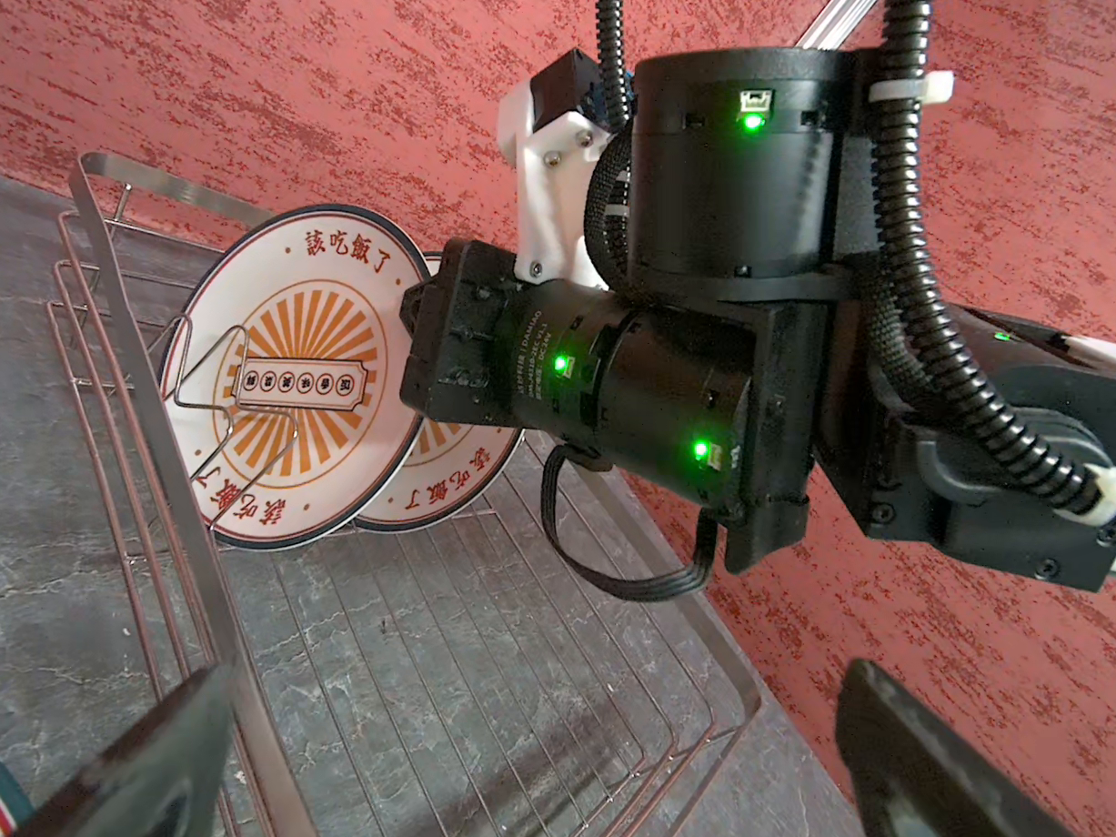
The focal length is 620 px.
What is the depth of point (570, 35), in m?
0.637
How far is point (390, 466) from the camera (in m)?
0.291
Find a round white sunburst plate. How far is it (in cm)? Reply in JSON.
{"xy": [288, 353], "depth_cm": 35.0}
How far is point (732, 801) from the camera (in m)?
0.476
